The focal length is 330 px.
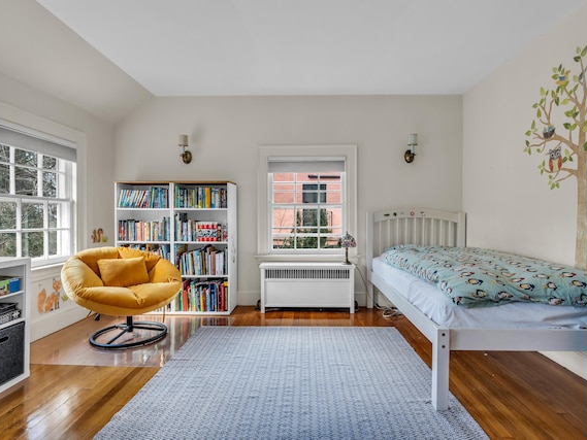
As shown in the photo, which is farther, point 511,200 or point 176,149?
point 176,149

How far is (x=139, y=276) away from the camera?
2.97m

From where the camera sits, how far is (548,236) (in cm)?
241

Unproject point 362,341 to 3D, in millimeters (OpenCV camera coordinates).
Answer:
(567, 994, 2680)

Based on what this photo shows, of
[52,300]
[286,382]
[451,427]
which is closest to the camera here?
[451,427]

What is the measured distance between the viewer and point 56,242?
3193mm

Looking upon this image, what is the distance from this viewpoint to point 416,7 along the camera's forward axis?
2.17 m

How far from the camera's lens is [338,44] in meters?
2.64

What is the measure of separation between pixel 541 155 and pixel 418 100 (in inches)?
60.2

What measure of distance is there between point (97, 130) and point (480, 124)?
4.03 m

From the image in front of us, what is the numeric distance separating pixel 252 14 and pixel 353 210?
219 cm

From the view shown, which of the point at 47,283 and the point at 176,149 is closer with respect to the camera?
the point at 47,283

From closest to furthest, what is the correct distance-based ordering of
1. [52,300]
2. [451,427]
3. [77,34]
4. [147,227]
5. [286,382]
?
[451,427] → [286,382] → [77,34] → [52,300] → [147,227]

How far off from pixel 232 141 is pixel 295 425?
2.96 meters

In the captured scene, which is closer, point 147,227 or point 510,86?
point 510,86

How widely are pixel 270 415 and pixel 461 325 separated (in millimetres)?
1092

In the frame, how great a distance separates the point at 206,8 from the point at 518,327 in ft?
8.79

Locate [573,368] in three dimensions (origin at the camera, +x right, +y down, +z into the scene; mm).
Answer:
(1882, 999, 2177)

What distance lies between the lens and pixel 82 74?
9.61 feet

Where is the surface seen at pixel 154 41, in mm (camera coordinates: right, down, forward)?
(-1099, -1412, 2631)

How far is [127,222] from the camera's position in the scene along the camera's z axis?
356cm

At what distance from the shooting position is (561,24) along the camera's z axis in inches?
90.5

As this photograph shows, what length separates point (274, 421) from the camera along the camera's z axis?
1.66 meters
